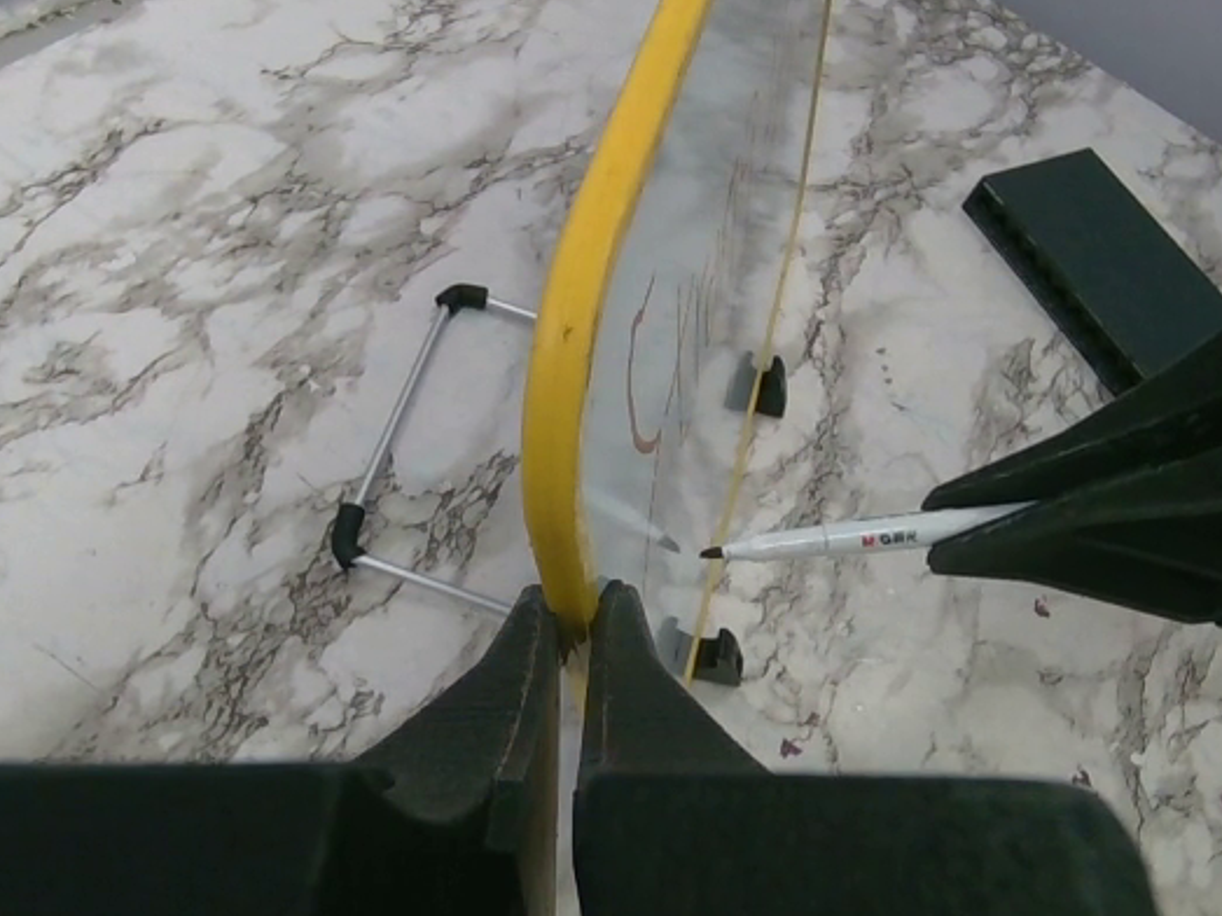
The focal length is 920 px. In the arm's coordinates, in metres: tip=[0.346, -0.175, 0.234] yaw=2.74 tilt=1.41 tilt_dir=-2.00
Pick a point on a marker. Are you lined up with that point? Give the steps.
Marker: at (914, 529)
Going straight down, the gripper lands at: (490, 843)
Offset right in the image ≈ 0.102 m
Offset up in the image ≈ 0.062 m
Image right, in the arm's axes = (cos(yaw), sin(yaw)) = (cos(2.74), sin(2.74)) = (-0.920, 0.391)
Image up, in the arm's axes = (-sin(yaw), cos(yaw)) = (-0.391, -0.920)
Move = offset right × image right + offset up × image up = 0.102 × (-0.920, 0.391) + 0.062 × (-0.391, -0.920) = (-0.118, -0.017) m
Target = tip + move = (0.346, -0.175) + (-0.118, -0.017) = (0.228, -0.192) m
Length of the move = √((-0.118)² + (-0.017)²) = 0.119 m
Lined up (within 0.02 m)? 0.119 ≥ 0.02, so no
